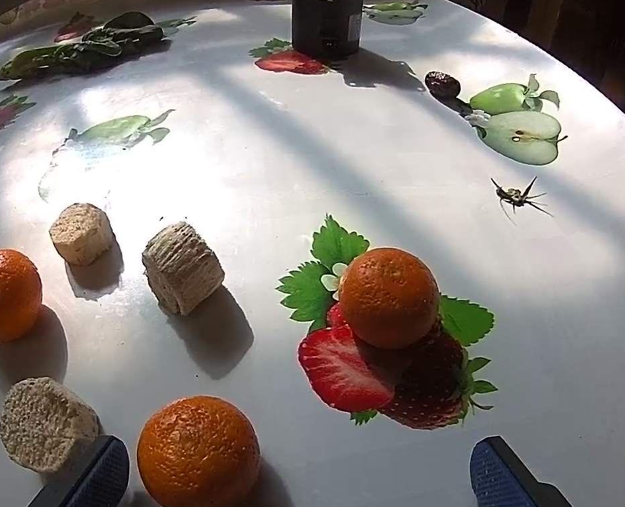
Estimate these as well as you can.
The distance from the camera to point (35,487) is 96 millimetres.
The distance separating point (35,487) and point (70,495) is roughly 53 millimetres.
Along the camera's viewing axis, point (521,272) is 162 millimetres out.
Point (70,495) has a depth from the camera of 67 millimetres.
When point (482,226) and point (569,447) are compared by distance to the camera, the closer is point (569,447).
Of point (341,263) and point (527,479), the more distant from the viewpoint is point (341,263).
